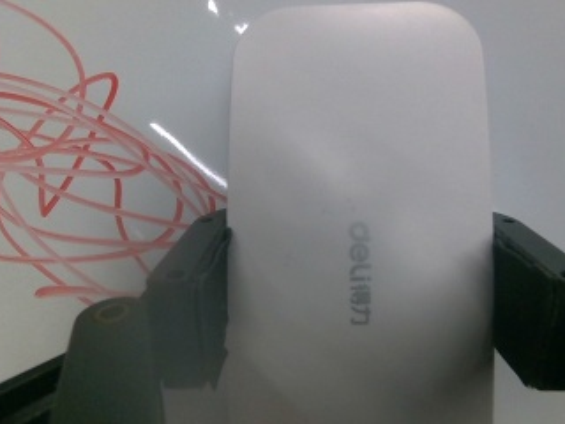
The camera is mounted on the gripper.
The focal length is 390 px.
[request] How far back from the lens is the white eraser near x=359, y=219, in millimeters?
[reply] ~83 millimeters.
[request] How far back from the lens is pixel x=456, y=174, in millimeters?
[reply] ~81 millimeters.
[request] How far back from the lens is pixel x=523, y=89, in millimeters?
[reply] ~122 millimeters.
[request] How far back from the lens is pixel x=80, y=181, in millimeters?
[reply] ~129 millimeters.
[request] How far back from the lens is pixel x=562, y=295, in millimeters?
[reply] ~63 millimeters.
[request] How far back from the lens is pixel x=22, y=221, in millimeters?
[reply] ~131 millimeters.
